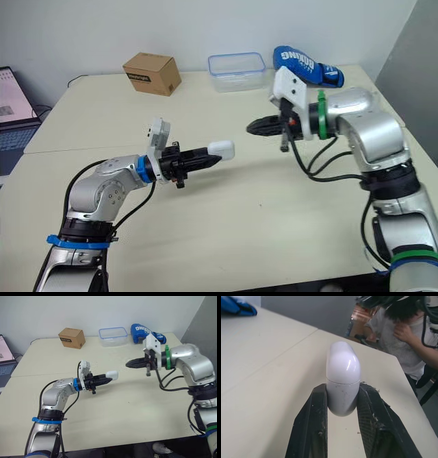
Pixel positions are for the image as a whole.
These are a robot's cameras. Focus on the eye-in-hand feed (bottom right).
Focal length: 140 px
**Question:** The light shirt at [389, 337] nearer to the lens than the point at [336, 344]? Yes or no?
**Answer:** no

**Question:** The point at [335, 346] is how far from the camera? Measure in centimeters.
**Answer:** 9.3 centimeters

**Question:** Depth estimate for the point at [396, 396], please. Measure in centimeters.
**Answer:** 35.7 centimeters

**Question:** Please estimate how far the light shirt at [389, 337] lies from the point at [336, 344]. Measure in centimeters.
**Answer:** 93.0 centimeters

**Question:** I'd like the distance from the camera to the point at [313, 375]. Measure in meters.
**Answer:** 0.330 meters

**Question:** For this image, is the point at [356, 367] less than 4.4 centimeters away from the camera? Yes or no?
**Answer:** no

